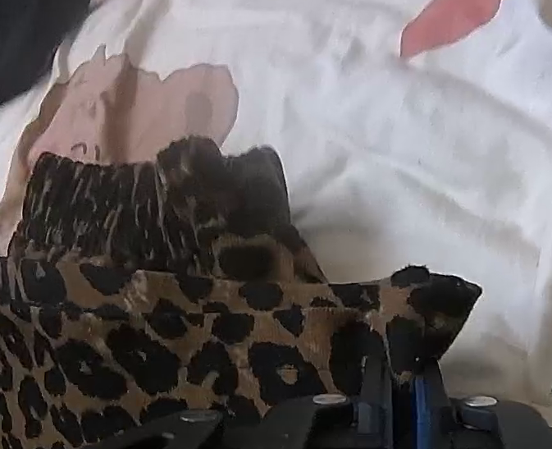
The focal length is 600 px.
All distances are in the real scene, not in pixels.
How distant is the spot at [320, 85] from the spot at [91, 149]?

0.155 metres.

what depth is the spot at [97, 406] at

0.192 metres.

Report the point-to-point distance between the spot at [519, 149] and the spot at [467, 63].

0.068 metres.

